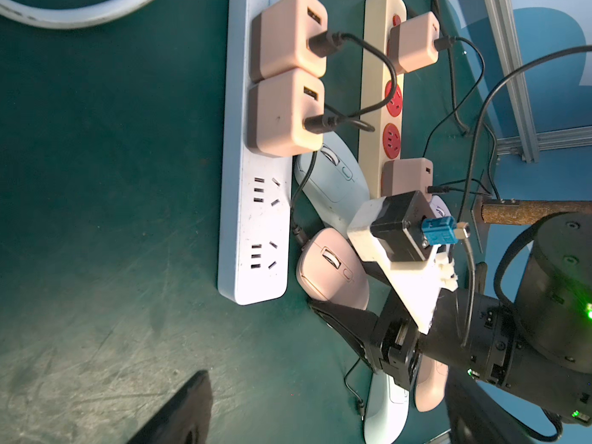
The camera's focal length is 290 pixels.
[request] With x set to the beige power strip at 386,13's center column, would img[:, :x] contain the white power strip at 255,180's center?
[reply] yes
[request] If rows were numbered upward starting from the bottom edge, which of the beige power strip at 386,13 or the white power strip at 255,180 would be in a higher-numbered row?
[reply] the beige power strip
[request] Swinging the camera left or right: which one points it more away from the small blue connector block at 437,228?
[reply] left
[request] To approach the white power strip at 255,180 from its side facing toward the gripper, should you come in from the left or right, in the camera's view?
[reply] right
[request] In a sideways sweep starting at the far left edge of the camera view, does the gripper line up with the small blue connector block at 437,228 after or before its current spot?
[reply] after
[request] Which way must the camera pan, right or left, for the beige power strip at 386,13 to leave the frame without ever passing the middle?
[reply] left
